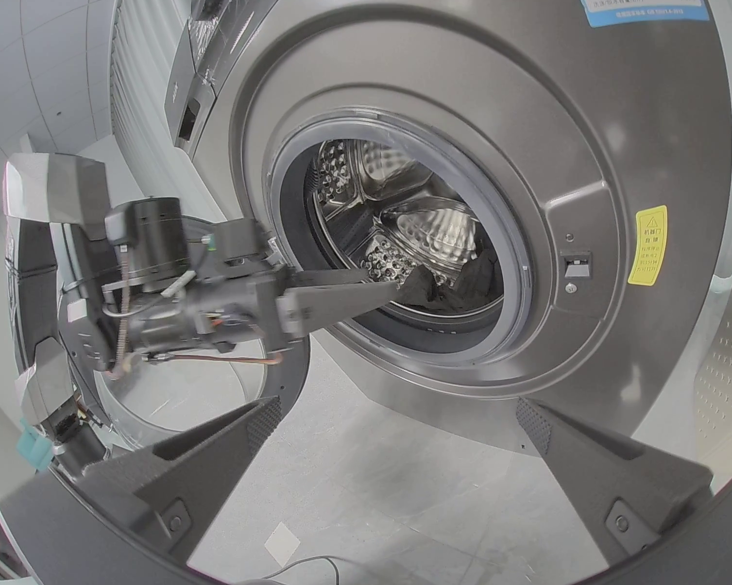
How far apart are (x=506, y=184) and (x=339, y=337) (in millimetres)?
393

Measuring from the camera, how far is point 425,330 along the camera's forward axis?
38.8 cm

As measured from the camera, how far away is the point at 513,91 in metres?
0.092

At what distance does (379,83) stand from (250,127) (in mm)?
176

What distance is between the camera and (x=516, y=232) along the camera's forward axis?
14.8cm

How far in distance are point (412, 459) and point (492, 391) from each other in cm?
34.8

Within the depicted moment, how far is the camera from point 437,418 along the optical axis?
1.611 feet

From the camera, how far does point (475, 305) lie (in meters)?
0.385

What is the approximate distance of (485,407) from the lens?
338mm

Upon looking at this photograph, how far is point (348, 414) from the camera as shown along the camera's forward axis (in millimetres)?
715

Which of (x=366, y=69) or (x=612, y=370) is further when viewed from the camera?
(x=612, y=370)

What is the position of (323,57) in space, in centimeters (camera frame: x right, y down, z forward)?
(-3.5, -16.6, 13.5)

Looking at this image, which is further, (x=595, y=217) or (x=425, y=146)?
(x=425, y=146)

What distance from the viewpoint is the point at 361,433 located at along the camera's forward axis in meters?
0.644

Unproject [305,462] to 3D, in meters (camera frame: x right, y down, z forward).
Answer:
(-0.180, 0.486, 0.644)

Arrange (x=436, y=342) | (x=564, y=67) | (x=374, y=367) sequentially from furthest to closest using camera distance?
1. (x=374, y=367)
2. (x=436, y=342)
3. (x=564, y=67)

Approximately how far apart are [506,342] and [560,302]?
0.074 meters
